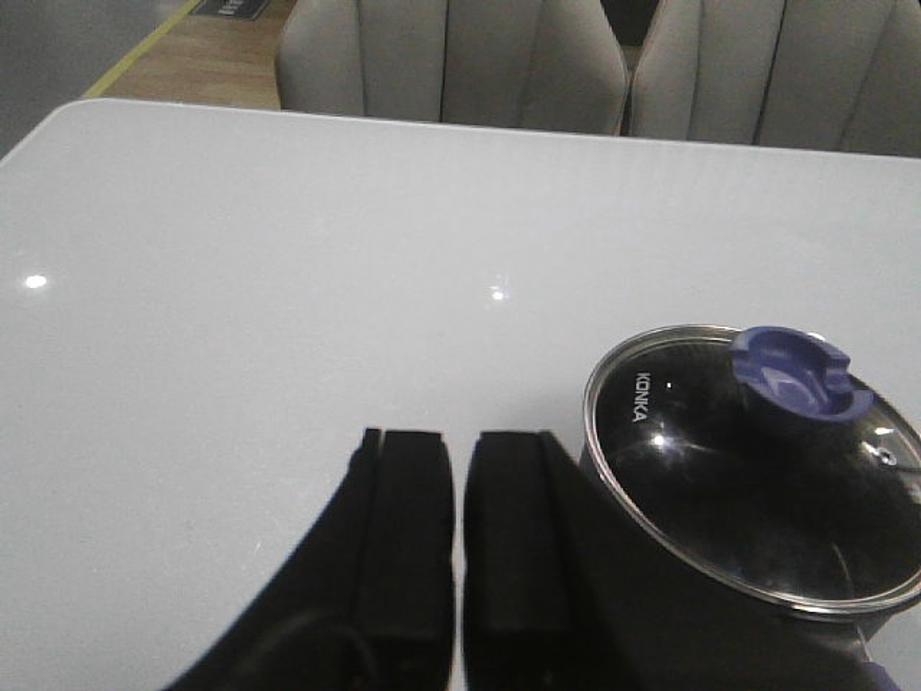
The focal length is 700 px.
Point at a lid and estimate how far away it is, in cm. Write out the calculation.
Position in the image: (753, 457)
Opposite edges: (752, 330), (752, 593)
Apparent size = 593 - 330 = 263 px
True size ~ 11.6 cm
Distance from the camera = focal length * true size / apparent size = 700 * 11.6 / 263 = 30.9 cm
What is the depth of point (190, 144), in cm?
71.8
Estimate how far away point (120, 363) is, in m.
0.47
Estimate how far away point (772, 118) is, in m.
1.11
